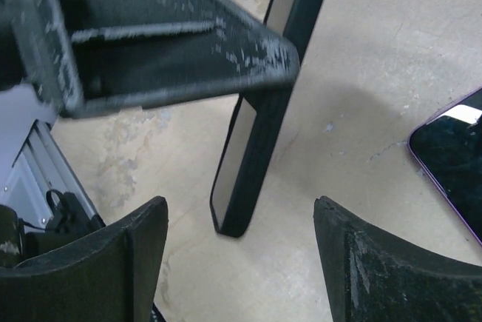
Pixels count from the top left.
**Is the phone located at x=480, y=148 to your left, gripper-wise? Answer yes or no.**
No.

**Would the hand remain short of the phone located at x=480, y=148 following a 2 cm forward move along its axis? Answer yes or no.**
Yes.

